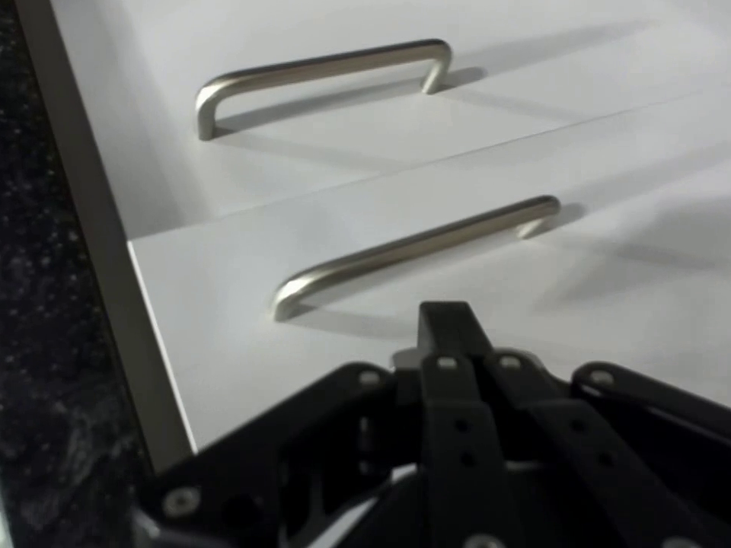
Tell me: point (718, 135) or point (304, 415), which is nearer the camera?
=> point (304, 415)
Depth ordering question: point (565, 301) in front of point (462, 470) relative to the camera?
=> No
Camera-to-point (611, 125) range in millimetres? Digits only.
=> 255
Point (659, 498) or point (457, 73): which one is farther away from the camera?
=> point (457, 73)
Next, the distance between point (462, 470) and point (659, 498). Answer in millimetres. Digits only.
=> 27
